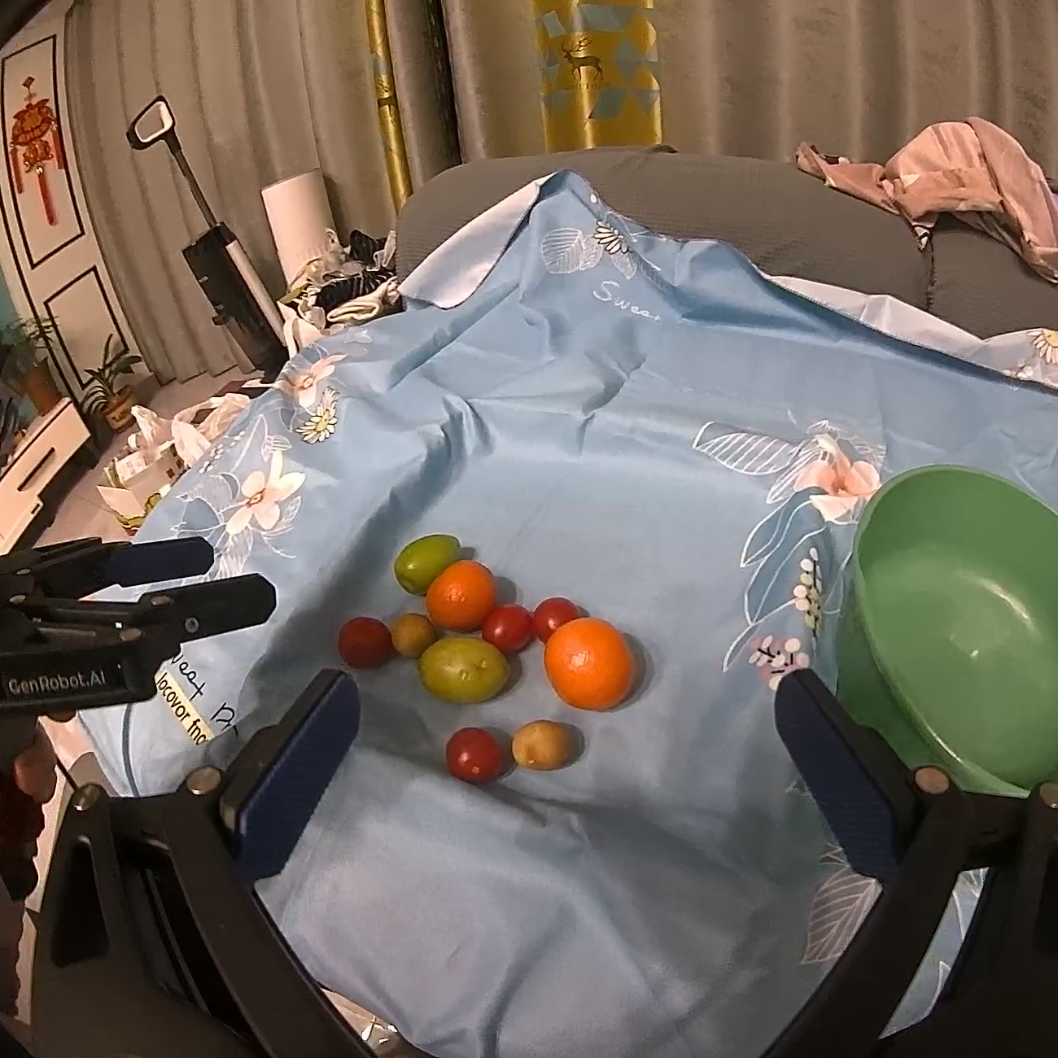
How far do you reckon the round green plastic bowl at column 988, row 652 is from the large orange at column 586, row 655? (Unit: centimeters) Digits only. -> 25.3
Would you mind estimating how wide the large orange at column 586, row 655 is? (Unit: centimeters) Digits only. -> 4.2
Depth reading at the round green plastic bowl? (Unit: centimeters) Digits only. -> 22.4
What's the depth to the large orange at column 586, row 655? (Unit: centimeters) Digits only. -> 22.5
